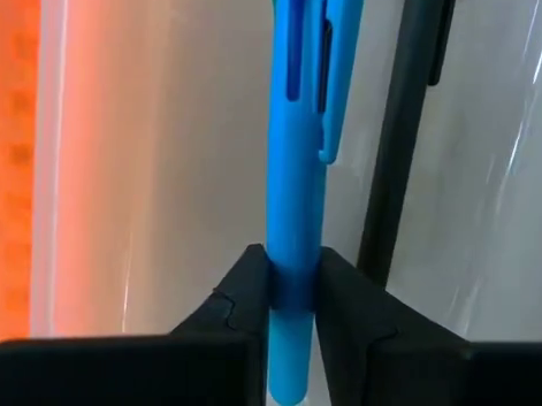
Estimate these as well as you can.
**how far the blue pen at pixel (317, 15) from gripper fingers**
I estimate 6.6 cm.

